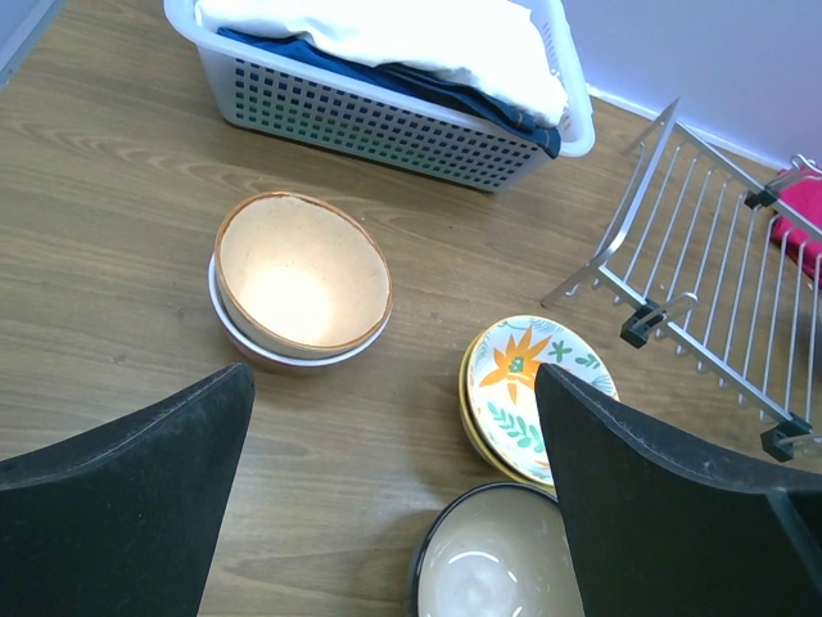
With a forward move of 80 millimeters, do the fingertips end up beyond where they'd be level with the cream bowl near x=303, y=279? No.
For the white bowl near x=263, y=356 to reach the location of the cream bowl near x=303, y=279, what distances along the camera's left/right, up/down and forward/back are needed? Right by 9 millimeters; up by 49 millimeters; forward by 66 millimeters.
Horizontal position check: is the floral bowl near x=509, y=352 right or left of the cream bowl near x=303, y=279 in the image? Right.
